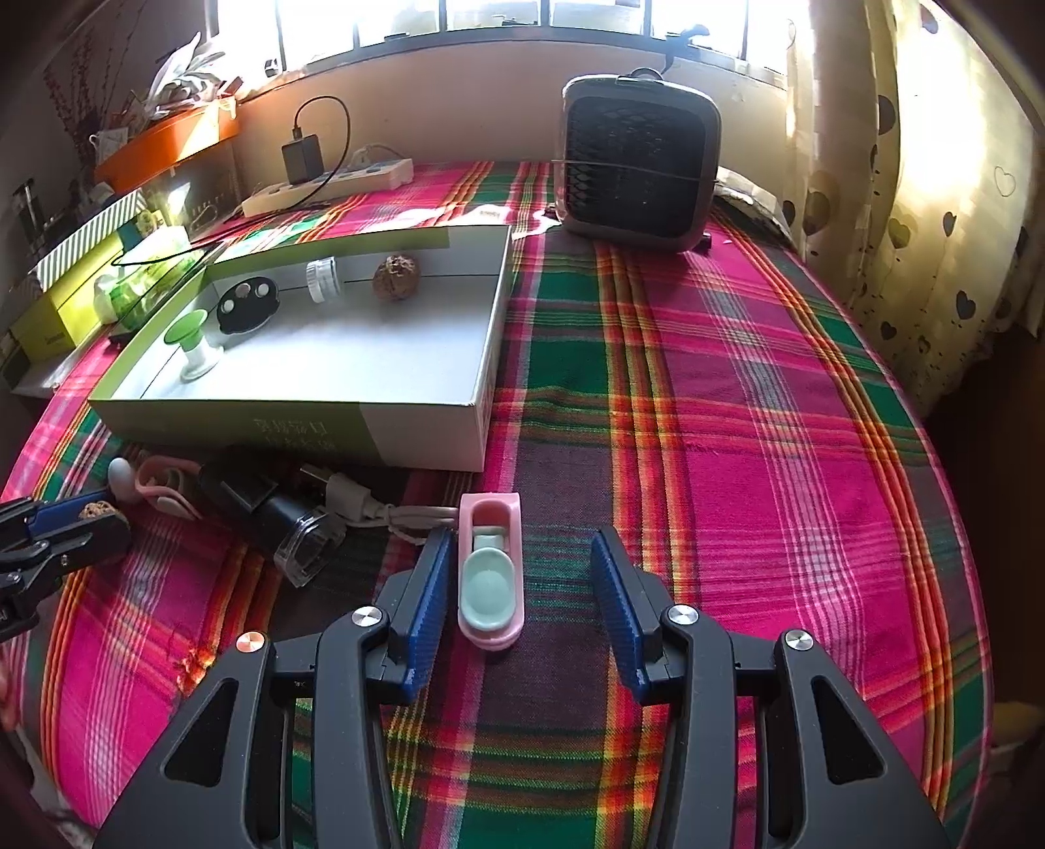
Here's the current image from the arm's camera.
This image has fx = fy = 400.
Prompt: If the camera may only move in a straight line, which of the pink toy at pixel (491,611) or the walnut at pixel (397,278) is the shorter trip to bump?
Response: the pink toy

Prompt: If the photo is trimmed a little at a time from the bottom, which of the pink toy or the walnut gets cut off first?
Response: the pink toy

